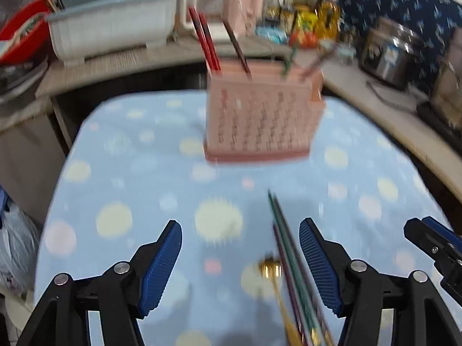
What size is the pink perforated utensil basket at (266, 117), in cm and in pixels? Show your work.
True size ≈ 15.8 cm
Edge pixels: (263, 160), (267, 61)
Size in pixels = √((267 − 263)² + (160 − 61)²) = 99 px
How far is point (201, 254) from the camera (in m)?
0.245
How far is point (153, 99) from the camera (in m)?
0.483
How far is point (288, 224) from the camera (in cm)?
28.8
